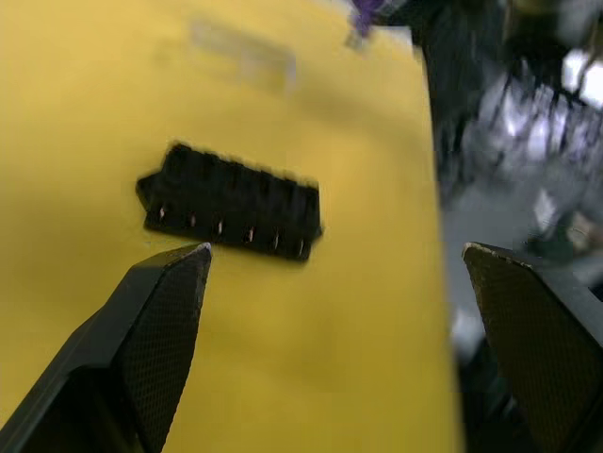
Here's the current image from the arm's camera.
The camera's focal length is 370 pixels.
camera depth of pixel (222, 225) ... 7.5 inches
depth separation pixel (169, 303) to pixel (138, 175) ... 5.7 inches
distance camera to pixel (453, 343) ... 9.0 inches
